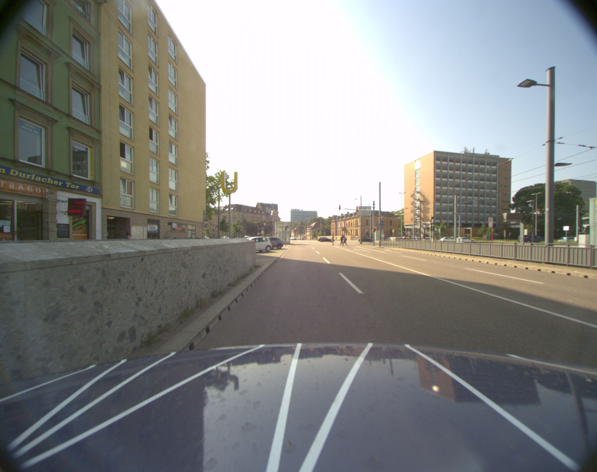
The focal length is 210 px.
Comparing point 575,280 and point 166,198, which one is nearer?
point 575,280

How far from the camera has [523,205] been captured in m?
71.7

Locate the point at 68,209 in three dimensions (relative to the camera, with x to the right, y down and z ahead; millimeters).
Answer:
(-12876, -1625, 11671)

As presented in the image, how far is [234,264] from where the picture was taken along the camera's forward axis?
21.9 feet

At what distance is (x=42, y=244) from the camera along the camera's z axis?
36.2ft

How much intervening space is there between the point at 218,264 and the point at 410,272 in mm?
7827

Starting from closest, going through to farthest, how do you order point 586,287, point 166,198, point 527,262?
point 586,287
point 527,262
point 166,198

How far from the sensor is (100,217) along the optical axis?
1391cm

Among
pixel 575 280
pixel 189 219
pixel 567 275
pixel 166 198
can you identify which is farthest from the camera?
pixel 189 219

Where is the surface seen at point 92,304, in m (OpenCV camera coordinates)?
(-2.08, 0.66, 2.11)

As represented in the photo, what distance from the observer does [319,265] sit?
37.5 ft

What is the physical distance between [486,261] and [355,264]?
8.06 m

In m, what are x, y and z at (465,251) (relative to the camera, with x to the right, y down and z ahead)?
(11.21, 0.88, 14.16)

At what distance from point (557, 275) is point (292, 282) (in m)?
10.9

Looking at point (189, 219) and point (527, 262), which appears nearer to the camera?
point (527, 262)

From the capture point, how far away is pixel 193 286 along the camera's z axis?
4.08m

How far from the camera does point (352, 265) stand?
36.3 feet

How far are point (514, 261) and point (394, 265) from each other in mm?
6303

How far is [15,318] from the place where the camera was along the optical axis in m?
1.53

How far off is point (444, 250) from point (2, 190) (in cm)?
2552

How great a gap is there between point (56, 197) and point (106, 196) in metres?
2.91

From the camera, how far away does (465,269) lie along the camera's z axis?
33.5 feet
